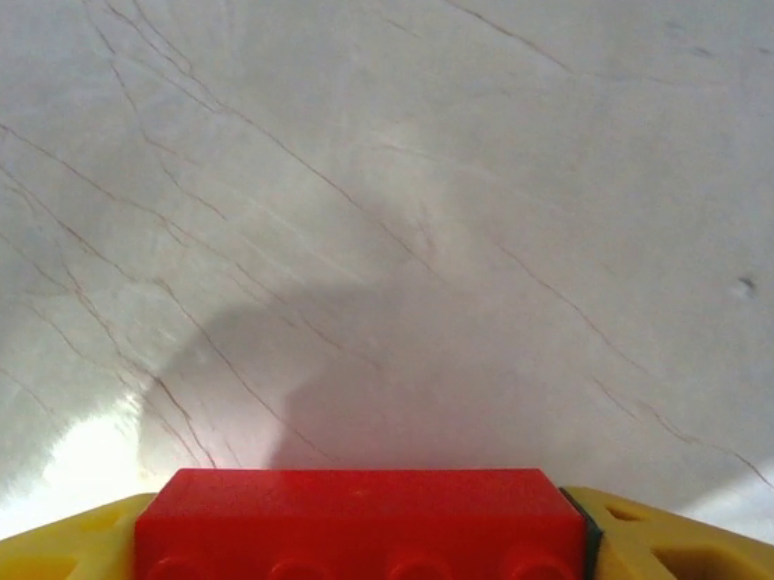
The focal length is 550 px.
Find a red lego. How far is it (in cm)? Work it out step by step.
Position in the image: (258, 559)
Edges: (135, 559), (583, 559)
Size in pixels = 583 - 135 = 448 px
True size ≈ 6.3 cm
Distance from the camera = focal length × true size / size in pixels = 550 × 6.3 / 448 = 7.7 cm
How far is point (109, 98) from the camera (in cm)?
9.6
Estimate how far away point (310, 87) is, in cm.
9.8
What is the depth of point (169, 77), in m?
0.096
